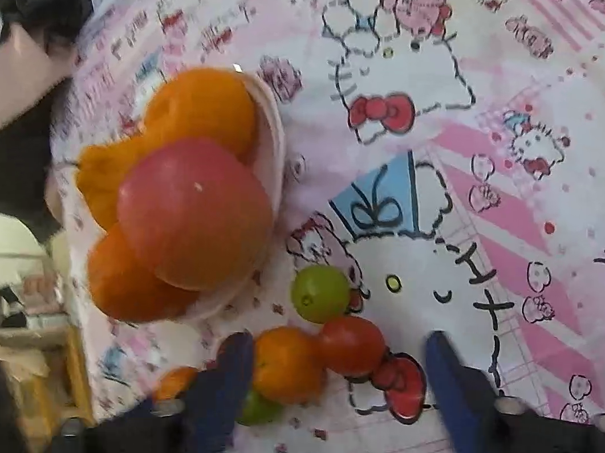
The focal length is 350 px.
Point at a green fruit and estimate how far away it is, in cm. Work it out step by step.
Location: (319, 293)
Endpoints: (291, 294), (349, 294)
Apparent size = 349 - 291 = 58 px
True size ≈ 3.0 cm
Depth = focal length * true size / apparent size = 350 * 3.0 / 58 = 18.1 cm
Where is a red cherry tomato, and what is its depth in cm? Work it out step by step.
Location: (351, 342)
Endpoints: (321, 353), (383, 338)
Apparent size = sqrt((383 - 321)^2 + (353 - 338)^2) = 64 px
True size ≈ 3.1 cm
Depth = focal length * true size / apparent size = 350 * 3.1 / 64 = 17.0 cm
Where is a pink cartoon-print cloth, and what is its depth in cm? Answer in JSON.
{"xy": [541, 95], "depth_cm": 13.7}
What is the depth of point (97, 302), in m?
0.186
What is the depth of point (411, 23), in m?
0.180
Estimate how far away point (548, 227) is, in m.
0.134
